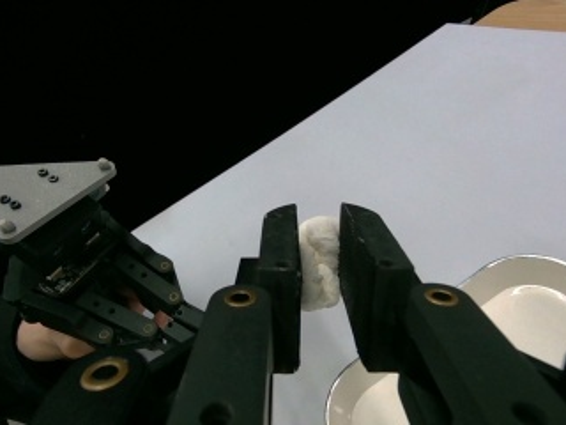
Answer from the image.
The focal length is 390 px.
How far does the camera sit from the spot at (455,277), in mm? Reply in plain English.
Looks like 235 mm.
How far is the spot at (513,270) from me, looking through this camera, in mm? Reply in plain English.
The spot at (513,270) sits about 215 mm away.
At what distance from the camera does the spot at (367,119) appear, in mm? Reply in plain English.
Roughly 423 mm from the viewpoint.
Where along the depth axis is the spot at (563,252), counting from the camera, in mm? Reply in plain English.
That's 214 mm.
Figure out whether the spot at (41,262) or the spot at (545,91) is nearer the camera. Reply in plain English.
Going with the spot at (41,262).
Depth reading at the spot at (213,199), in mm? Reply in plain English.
449 mm.
